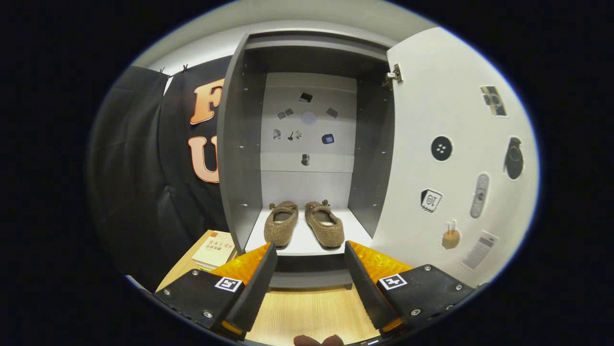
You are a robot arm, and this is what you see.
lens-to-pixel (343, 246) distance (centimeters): 36.2
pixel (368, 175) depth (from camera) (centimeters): 45.7
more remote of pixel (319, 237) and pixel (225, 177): pixel (319, 237)
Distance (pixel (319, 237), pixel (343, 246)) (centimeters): 6.8
